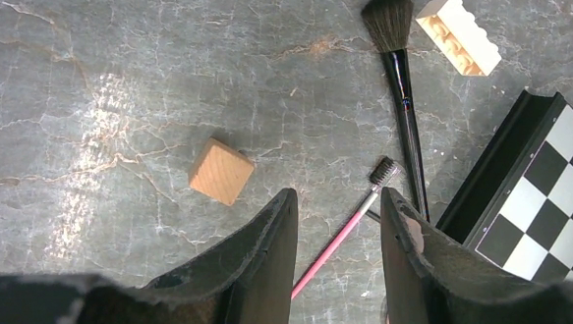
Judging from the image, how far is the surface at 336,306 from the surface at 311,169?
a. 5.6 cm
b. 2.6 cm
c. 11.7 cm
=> c
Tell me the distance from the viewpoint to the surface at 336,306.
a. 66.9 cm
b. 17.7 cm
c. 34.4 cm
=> c
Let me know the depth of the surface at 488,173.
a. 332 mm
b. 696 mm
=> a
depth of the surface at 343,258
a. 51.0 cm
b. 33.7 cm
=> b
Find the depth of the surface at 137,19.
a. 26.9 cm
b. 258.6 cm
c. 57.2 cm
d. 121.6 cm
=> a
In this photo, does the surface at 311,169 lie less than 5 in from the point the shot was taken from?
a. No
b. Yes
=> a
